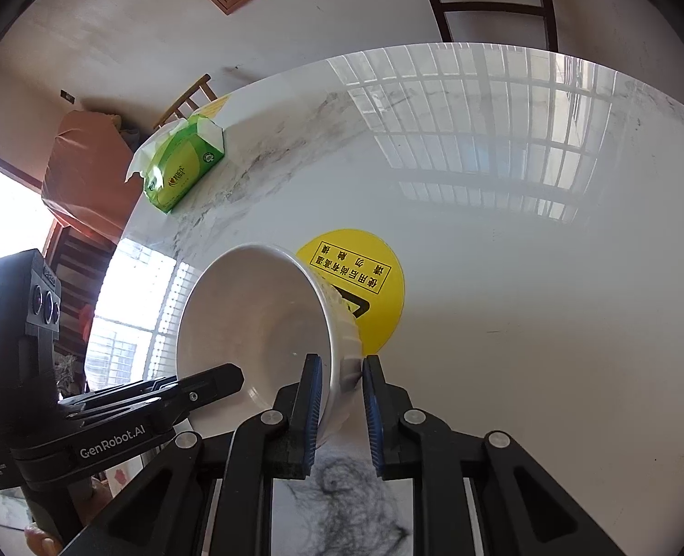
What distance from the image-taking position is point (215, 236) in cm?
27.0

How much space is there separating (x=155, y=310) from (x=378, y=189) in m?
0.290

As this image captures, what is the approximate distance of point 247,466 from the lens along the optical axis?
54mm

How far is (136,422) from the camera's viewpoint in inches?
3.58

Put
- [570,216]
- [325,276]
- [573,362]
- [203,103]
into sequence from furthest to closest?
[203,103]
[325,276]
[570,216]
[573,362]

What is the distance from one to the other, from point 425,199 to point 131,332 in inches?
15.79

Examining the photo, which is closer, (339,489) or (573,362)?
(573,362)

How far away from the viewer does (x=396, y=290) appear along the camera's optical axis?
162 mm

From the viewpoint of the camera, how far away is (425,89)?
0.691 ft

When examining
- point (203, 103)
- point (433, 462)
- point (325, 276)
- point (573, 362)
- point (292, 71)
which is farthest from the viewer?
point (203, 103)

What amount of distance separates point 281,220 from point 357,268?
8.9cm

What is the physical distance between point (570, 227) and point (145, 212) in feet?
1.983

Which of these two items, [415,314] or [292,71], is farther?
[292,71]

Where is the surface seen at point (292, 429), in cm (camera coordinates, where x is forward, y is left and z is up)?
(7.1, 1.4, -4.3)

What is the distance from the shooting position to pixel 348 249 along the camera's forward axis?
188 millimetres

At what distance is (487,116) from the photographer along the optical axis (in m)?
0.172

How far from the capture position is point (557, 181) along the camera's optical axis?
134 millimetres

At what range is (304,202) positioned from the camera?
0.733 feet

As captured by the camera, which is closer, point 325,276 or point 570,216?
point 570,216

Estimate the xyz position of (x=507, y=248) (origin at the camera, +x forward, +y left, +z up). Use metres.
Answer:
(0.139, -0.093, 0.018)

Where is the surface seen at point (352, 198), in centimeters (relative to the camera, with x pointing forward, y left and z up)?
(20.1, -0.7, 5.8)

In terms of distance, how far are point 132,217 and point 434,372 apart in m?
0.634

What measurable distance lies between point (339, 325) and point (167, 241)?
334 mm
